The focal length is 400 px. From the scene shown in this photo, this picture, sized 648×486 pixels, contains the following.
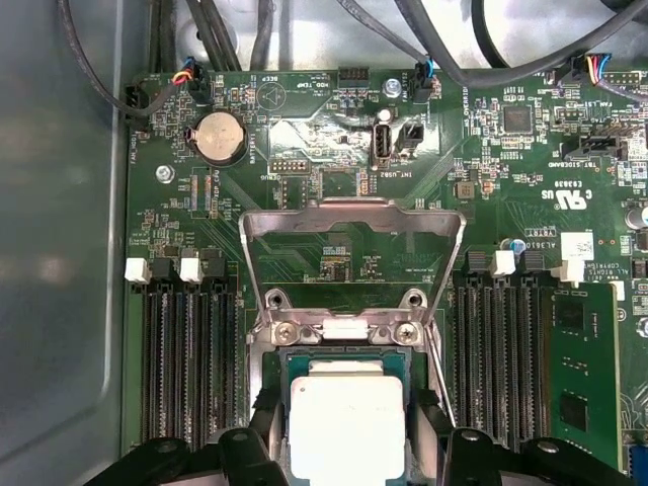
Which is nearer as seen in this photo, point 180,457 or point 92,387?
point 180,457

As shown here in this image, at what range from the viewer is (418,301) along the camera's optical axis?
160 millimetres

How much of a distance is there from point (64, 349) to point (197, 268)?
5.0 cm

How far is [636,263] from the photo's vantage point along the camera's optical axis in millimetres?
159

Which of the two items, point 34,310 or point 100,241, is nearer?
point 34,310

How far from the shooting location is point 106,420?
15.4 centimetres

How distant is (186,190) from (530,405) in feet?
0.530

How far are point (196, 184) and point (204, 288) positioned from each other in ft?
0.141

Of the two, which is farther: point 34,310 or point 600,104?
point 600,104

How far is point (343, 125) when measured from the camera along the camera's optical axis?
16.7 centimetres

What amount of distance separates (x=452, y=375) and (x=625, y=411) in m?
0.070

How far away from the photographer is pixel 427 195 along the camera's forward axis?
164 millimetres

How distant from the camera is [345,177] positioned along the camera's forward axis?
0.165 metres

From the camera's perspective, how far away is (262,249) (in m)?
0.164

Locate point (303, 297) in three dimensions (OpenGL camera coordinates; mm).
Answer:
(-7, -20, -162)

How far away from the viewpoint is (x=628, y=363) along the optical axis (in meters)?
0.158

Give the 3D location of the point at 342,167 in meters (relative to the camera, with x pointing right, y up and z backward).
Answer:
(0.009, 0.033, -0.165)
